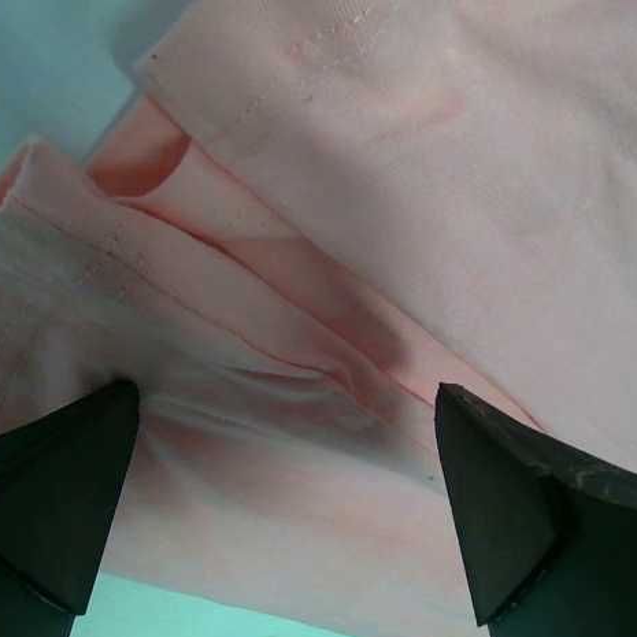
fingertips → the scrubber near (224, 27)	Scrubber not found.
